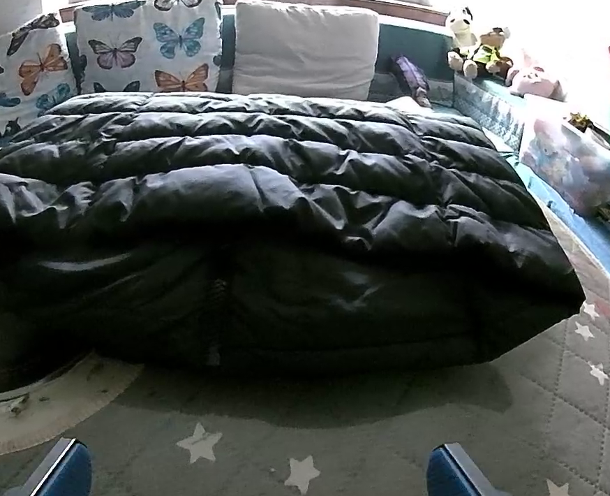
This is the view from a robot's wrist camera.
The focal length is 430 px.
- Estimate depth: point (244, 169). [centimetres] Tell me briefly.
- Relative to the camera, point (244, 169) sits at a depth of 26.0 cm.
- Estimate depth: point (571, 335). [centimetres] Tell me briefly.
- Relative to the camera, point (571, 335) sits at a depth of 30.5 cm.
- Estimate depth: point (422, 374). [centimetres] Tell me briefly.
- Relative to the camera, point (422, 374) sits at a depth of 26.3 cm.
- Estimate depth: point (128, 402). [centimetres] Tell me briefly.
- Relative to the camera, point (128, 402) sits at a depth of 22.2 cm.
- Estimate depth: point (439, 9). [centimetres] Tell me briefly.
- Relative to the camera, point (439, 9) sits at a depth of 210.6 cm.
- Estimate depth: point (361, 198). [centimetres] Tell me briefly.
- Relative to the camera, point (361, 198) sits at a depth of 25.9 cm.
